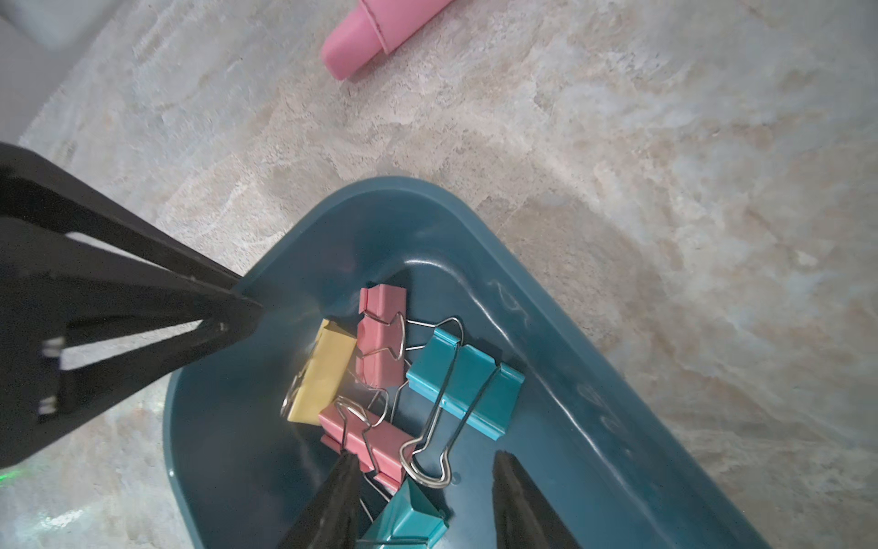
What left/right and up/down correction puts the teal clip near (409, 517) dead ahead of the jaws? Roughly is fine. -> Left 1 cm and down 7 cm.
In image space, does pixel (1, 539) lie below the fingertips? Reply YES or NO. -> YES.
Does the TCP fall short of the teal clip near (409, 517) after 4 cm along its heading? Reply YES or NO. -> NO.
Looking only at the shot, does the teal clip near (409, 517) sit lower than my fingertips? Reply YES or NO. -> YES.
